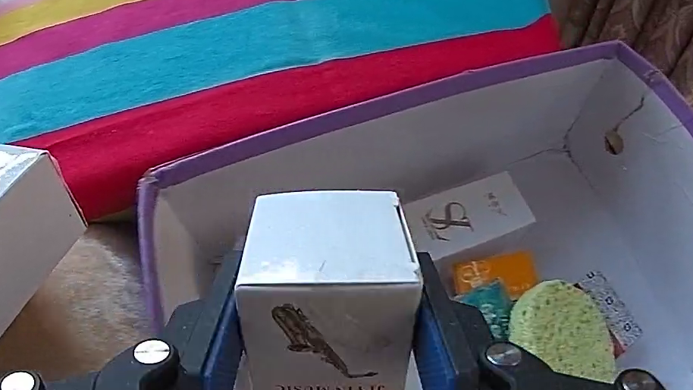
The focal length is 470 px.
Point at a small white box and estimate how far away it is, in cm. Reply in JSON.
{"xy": [330, 279], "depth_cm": 9.0}
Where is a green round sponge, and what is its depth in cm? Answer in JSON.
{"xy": [558, 324], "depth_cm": 20.8}
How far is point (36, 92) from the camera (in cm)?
25.2
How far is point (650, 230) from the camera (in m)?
0.266
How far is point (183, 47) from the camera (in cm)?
26.9
